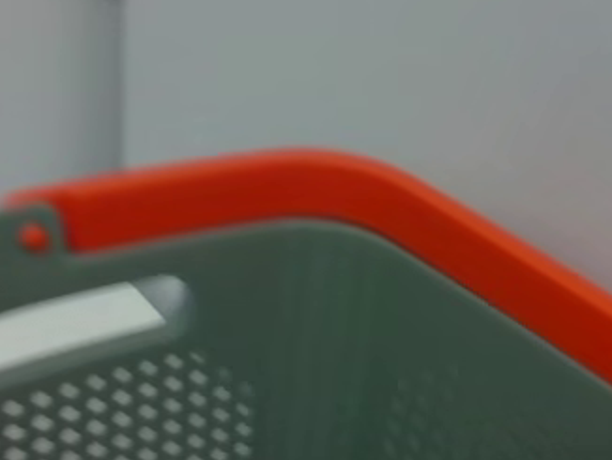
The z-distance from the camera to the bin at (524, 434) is 15.0in.
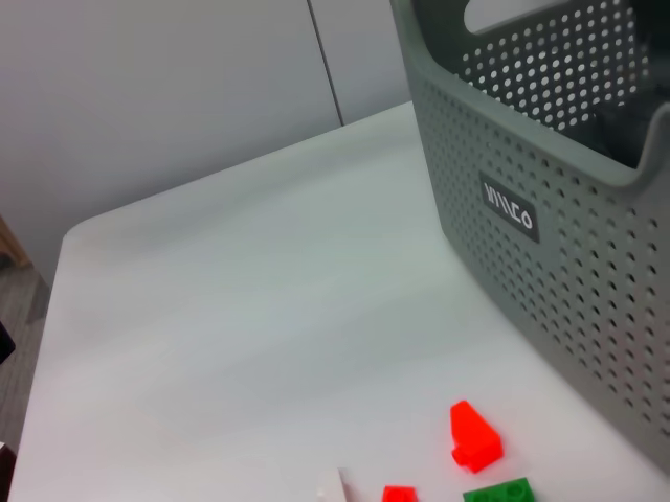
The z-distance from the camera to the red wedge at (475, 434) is 12.5in.
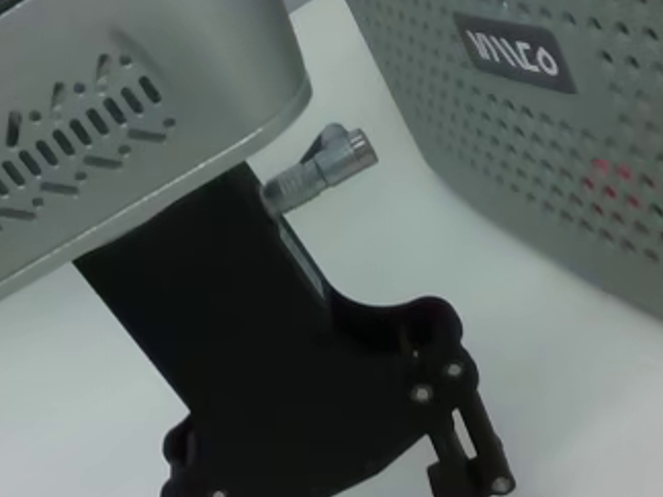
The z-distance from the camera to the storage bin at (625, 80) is 13.1in.
